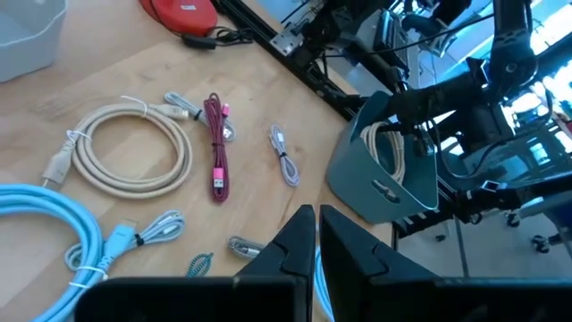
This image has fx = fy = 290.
The Euclidean distance from the bin at pixel (x=358, y=170) to pixel (x=380, y=230) measures 6 inches.
The distance from the camera to the bin at pixel (x=358, y=170) comes out to 19 inches.
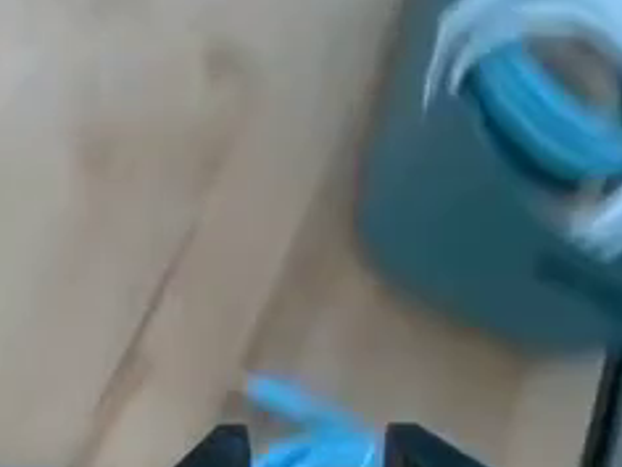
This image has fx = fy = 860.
The Euclidean distance from pixel (x=507, y=135) to pixel (x=499, y=280) measures 4 inches.
The distance from the camera to pixel (x=169, y=162) comes out to 16 inches.
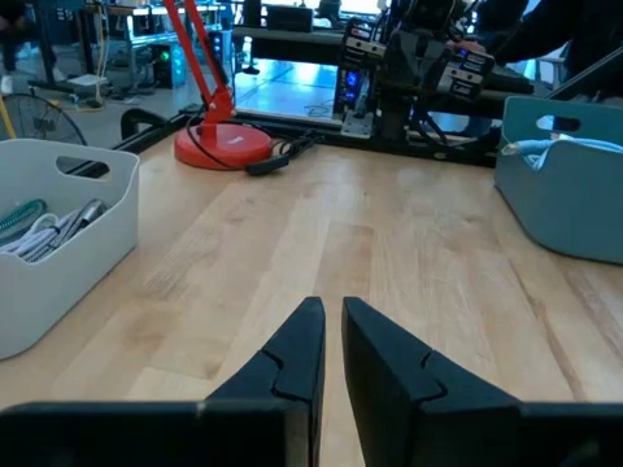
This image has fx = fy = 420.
The Euclidean distance from pixel (x=170, y=283) to pixel (x=79, y=56) measures 168 inches.
The distance from the camera to pixel (x=79, y=56) comes out to 147 inches.
